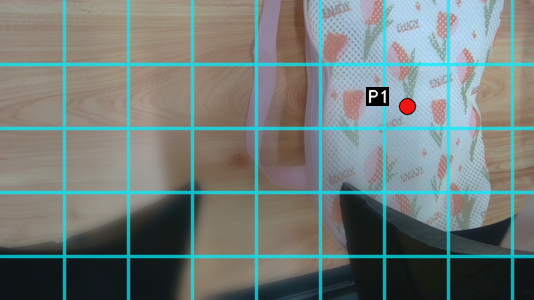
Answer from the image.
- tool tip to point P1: 0.14 metres
